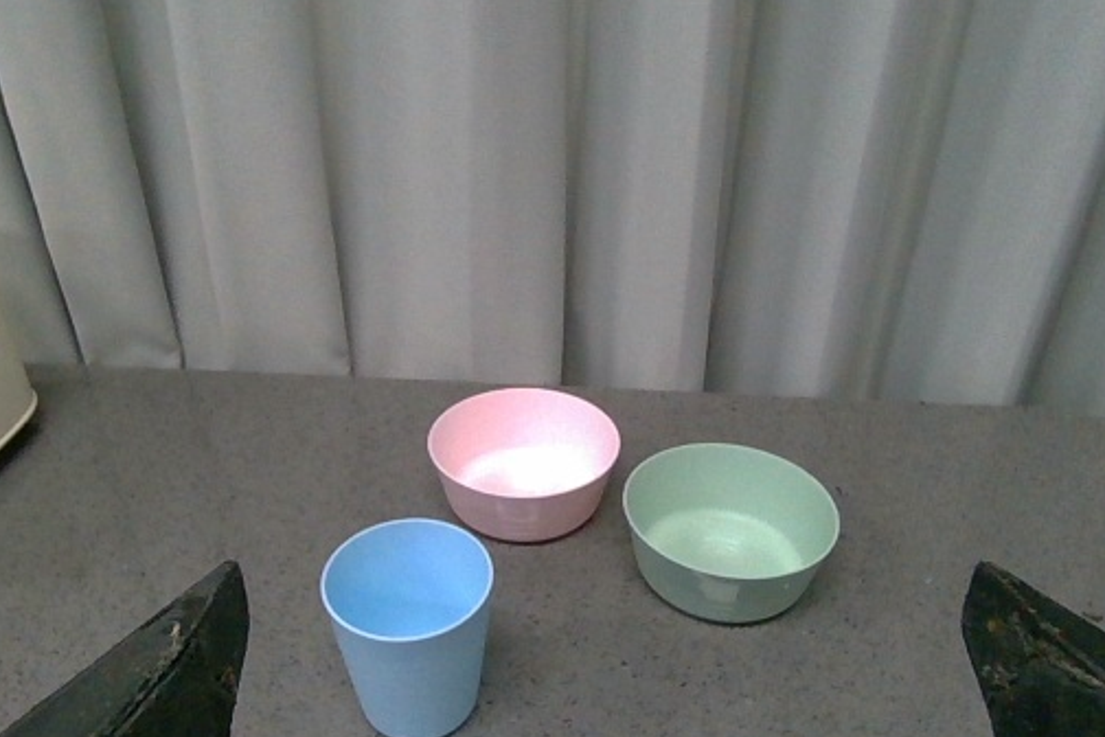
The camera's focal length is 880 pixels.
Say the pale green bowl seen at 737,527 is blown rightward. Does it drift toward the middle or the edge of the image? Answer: the edge
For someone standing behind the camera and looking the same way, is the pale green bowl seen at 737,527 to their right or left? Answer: right
